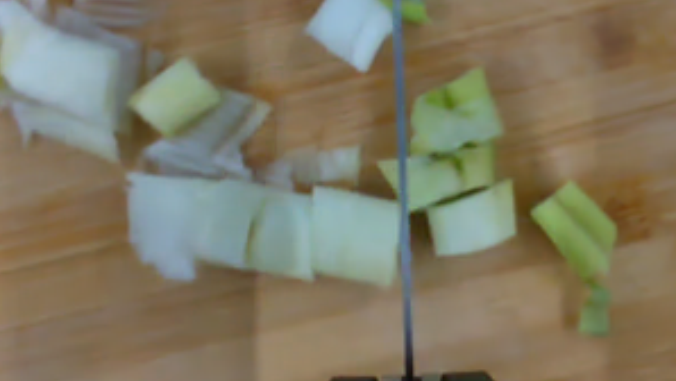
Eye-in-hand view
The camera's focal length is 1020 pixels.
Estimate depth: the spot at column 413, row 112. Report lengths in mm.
Somewhere near 343 millimetres.
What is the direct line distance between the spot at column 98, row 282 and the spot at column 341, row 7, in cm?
Around 12.6 centimetres.
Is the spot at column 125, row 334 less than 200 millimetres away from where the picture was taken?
No.
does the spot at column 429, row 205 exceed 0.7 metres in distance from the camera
No.
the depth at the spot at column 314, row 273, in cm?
About 35.2 centimetres.
